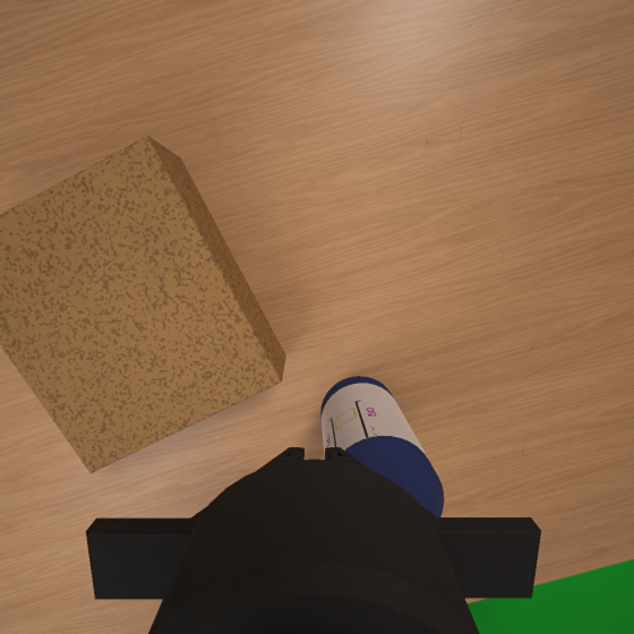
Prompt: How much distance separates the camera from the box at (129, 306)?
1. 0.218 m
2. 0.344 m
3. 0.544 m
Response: 1

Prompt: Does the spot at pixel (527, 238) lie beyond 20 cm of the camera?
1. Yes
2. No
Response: 1

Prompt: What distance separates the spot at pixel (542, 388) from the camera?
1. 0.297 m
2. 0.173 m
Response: 1

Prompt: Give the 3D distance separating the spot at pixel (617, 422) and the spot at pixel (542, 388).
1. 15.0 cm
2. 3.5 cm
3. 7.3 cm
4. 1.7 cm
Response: 3

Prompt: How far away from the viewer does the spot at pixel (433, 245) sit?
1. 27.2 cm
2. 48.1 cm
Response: 1

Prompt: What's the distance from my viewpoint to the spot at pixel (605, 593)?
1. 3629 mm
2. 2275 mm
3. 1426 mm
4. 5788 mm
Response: 3

